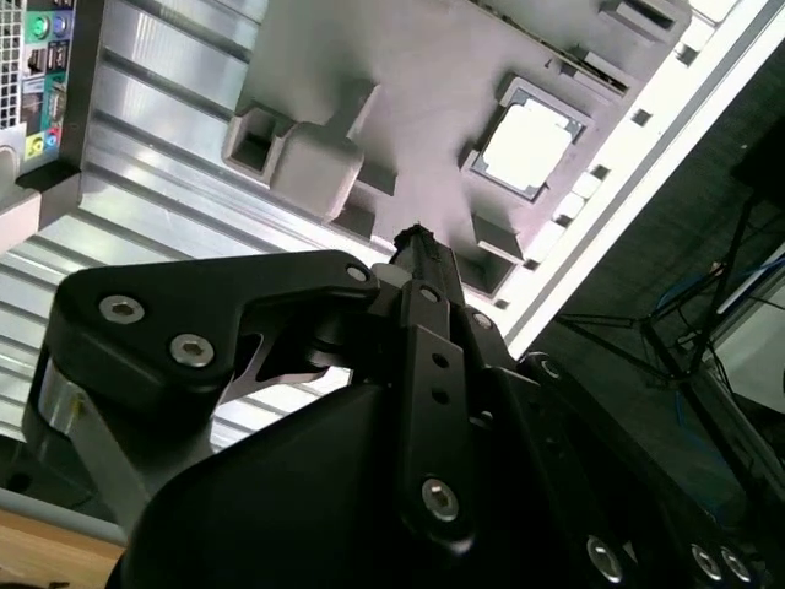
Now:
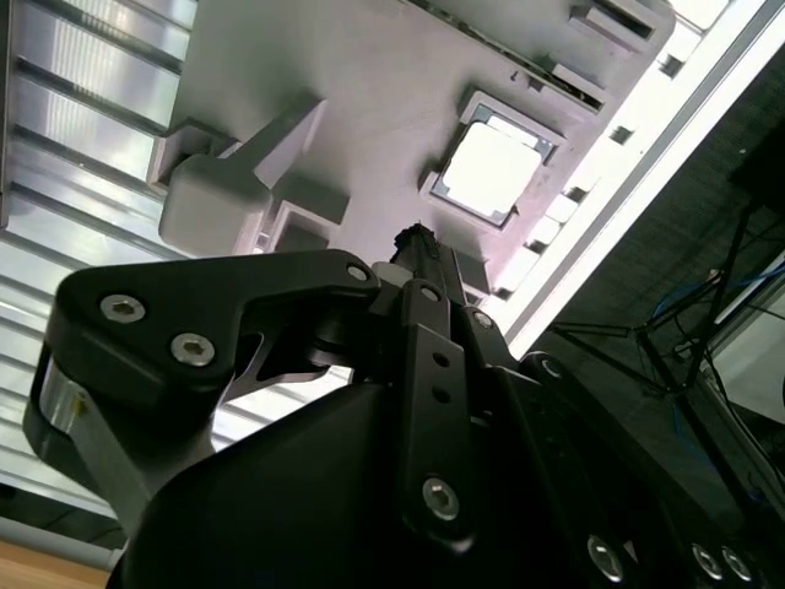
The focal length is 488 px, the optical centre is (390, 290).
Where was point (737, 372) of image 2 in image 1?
[739, 362]
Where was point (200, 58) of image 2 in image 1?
[269, 47]
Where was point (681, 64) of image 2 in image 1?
[696, 53]
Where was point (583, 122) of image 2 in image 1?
[608, 105]
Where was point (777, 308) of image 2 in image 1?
[777, 299]
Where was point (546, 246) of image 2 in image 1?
[571, 220]
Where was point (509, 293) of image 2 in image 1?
[536, 265]
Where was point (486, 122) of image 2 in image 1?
[523, 104]
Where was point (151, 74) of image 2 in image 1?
[222, 62]
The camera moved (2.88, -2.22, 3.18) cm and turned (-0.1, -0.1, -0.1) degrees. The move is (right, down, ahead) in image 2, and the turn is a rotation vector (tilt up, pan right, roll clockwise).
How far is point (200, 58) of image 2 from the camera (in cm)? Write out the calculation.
In image 1: (269, 47)
Lens distortion: small
Without the rotation = (269, 47) rotated by (0.1, 0.1, 0.1) degrees = (270, 46)
Disparity in x = 270 - 200 = 70 px
Pixels from centre = 270 - 390 = -120 px
Depth = (focal length * move right - pixels from centre * move ahead) / disparity = (488 * 2.88 - (-120) * 3.18) / 70 = (1405.44 - (-381.6)) / 70 = 1787.04 / 70 = 25.5 cm
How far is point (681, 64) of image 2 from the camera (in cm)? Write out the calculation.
In image 1: (696, 53)
Lens distortion: small
Without the rotation = (696, 53) rotated by (0.1, 0.1, 0.1) degrees = (698, 52)
Disparity in x = 698 - 681 = 17 px
Pixels from centre = 698 - 390 = 308 px
Depth = (focal length * move right - pixels from centre * move ahead) / disparity = (488 * 2.88 - 308 * 3.18) / 17 = (1405.44 - 979.44) / 17 = 426 / 17 = 25.1 cm
